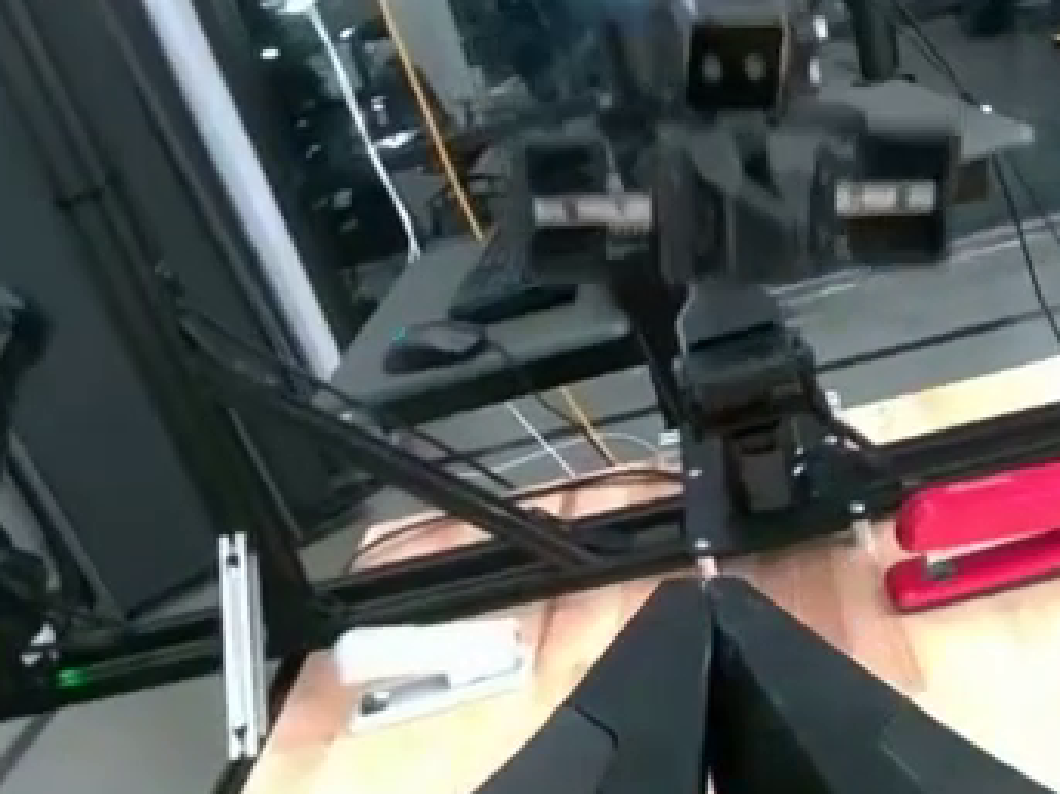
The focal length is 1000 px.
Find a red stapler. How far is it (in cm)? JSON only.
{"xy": [1015, 526], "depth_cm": 56.2}
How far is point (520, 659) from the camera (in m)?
0.626
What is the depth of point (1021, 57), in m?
3.227
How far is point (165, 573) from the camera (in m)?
2.837
